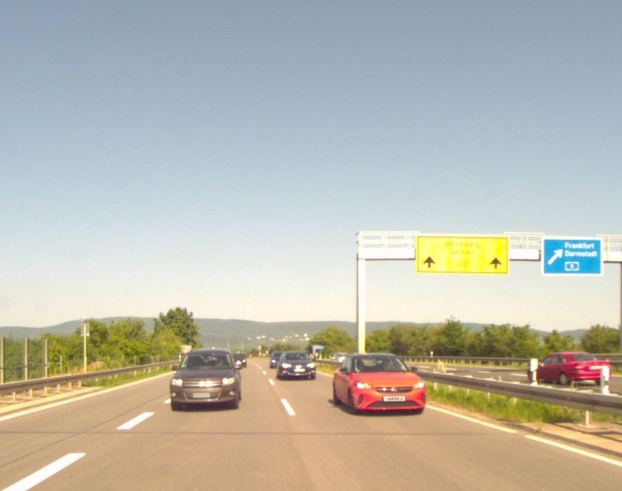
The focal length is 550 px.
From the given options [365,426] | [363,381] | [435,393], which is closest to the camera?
[365,426]

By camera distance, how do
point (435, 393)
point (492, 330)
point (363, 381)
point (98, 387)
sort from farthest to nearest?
1. point (492, 330)
2. point (98, 387)
3. point (435, 393)
4. point (363, 381)

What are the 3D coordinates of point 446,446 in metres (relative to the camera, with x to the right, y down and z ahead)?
(2.22, 3.29, 8.67)

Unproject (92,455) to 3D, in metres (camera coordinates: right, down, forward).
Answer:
(-3.59, 3.40, 8.25)

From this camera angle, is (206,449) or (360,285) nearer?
(206,449)

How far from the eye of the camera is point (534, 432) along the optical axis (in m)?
9.40

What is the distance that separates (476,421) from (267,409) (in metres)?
5.68

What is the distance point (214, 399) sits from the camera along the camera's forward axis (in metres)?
13.3

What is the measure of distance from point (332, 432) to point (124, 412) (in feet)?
23.3

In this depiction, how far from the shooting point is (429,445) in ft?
28.8

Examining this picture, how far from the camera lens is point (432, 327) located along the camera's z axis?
70.9 m

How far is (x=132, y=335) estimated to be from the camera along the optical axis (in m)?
43.9

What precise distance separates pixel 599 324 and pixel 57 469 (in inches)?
1780

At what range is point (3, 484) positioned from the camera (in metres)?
6.38

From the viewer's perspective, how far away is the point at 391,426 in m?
11.1

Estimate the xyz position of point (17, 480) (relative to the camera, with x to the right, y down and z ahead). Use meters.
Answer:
(-3.91, 3.07, 6.52)

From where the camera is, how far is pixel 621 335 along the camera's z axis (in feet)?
121

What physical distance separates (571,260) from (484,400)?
2141cm

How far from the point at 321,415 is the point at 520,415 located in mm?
4605

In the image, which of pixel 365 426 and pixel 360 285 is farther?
pixel 360 285

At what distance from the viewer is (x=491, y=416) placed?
11.6m

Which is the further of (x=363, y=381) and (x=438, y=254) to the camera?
(x=438, y=254)

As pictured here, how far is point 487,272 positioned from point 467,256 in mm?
1457
